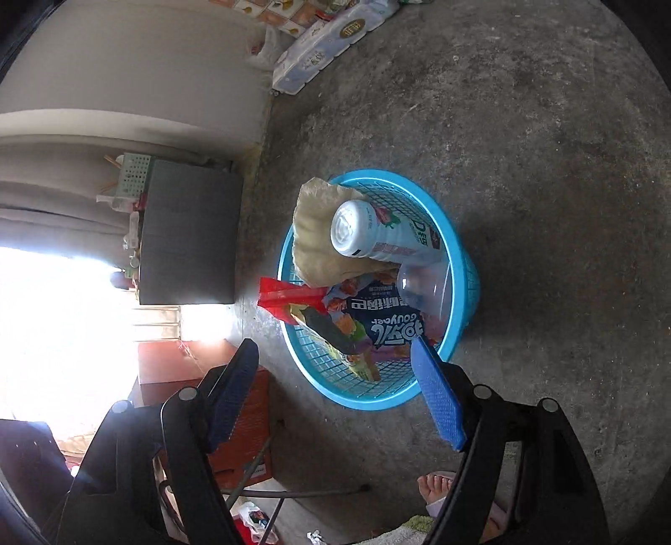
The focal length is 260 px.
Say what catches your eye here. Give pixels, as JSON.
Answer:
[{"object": "clear cup", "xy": [424, 289]}]

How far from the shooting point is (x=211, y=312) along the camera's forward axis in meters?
1.232

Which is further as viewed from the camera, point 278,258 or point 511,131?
point 278,258

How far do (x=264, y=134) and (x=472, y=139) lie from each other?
835 millimetres

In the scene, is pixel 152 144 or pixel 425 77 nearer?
pixel 425 77

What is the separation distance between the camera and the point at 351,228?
0.253 metres

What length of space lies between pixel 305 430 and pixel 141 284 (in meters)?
0.743

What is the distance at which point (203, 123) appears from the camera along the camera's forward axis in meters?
0.749

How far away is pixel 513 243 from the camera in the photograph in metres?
0.306

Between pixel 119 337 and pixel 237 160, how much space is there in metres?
1.898

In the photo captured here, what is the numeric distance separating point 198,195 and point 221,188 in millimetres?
106

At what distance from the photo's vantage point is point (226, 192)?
958mm

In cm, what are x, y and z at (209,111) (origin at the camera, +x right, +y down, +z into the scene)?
(-46.8, -63.4, 74.8)

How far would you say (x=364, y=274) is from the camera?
13.20 inches

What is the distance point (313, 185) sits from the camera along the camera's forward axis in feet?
0.869

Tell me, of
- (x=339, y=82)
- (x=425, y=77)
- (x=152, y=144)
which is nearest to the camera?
(x=425, y=77)

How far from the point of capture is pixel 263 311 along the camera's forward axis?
2.663 feet

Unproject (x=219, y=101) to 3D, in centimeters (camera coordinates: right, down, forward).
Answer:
(-44.4, -68.7, 76.0)
